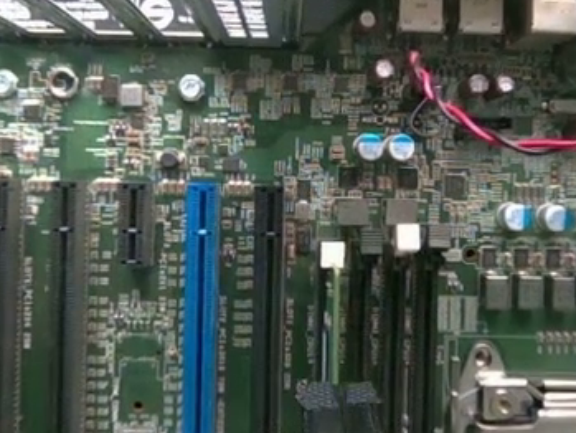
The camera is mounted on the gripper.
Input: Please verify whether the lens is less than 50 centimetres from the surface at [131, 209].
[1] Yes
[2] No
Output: [1] Yes
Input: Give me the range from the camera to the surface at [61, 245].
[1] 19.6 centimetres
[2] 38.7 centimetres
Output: [1] 19.6 centimetres
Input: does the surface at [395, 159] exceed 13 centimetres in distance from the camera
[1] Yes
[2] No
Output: [1] Yes
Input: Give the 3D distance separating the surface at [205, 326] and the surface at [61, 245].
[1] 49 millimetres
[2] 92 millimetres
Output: [1] 49 millimetres
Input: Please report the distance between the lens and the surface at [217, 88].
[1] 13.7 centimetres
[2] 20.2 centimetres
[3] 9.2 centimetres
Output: [2] 20.2 centimetres
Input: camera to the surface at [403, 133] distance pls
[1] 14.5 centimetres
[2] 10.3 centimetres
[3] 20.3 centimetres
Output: [3] 20.3 centimetres
